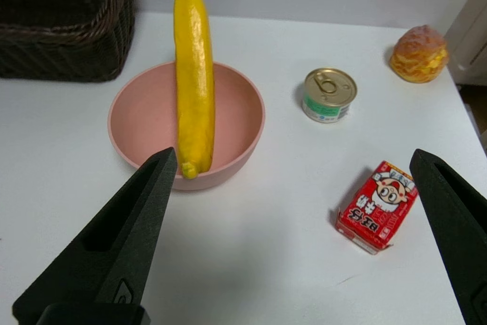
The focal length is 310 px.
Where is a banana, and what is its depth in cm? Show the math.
Location: (194, 90)
Opposite edges: (176, 89), (214, 88)
Size in the image = sqrt((214 - 176)**2 + (89 - 88)**2) = 38 px
Actual size ~ 3.8 cm
Depth = focal length * actual size / size in the image = 310 * 3.8 / 38 = 31.0 cm
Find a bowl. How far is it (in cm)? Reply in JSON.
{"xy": [140, 114], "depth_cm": 35.1}
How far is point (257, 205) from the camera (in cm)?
33.7
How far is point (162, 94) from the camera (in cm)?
36.6
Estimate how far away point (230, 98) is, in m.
0.355
